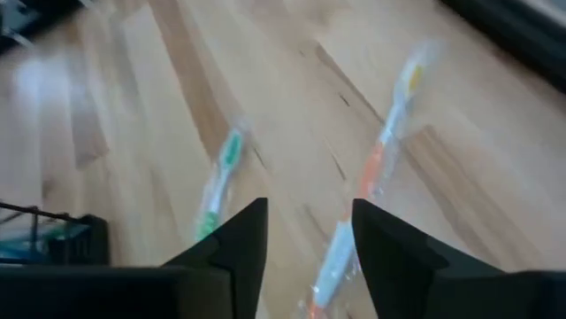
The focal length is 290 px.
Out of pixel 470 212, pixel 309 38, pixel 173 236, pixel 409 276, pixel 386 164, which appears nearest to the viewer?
pixel 409 276

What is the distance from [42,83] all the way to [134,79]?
0.519 ft

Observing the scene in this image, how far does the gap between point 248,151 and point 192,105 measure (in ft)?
0.272

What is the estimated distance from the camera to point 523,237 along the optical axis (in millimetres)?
156

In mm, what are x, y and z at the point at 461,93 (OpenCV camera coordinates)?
(123, -46, 197)

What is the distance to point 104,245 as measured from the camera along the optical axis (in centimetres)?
23.4

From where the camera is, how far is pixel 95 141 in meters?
0.293

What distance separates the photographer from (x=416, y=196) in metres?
0.180

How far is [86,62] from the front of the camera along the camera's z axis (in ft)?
1.160

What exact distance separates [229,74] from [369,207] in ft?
0.710

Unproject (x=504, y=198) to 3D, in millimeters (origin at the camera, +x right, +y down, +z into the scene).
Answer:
(129, 22, 165)

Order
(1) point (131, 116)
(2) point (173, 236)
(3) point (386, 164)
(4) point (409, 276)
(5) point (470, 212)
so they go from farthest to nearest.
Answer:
(1) point (131, 116) → (2) point (173, 236) → (3) point (386, 164) → (5) point (470, 212) → (4) point (409, 276)

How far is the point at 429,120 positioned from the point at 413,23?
0.090m

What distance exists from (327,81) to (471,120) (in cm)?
10.7

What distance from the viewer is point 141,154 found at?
266 millimetres

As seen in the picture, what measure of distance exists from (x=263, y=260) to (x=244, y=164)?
13.7cm

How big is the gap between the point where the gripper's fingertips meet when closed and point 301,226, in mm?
90

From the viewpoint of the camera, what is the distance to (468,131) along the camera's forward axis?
7.31 inches

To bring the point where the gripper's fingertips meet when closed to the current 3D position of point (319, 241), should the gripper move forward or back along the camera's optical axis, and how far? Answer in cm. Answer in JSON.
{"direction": "forward", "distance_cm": 7.9}

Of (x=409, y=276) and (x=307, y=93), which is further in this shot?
(x=307, y=93)

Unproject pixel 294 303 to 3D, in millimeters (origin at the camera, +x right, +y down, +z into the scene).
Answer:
(7, 89, 178)

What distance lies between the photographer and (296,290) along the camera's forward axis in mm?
181

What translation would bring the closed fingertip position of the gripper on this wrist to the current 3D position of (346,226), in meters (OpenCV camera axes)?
(0.030, 0.024, 0.075)

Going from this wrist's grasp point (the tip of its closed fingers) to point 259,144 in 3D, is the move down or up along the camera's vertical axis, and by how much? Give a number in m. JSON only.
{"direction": "up", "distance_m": 0.031}

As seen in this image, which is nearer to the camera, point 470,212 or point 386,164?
point 470,212

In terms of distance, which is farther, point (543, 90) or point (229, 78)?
point (229, 78)

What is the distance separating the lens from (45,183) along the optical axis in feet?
0.955
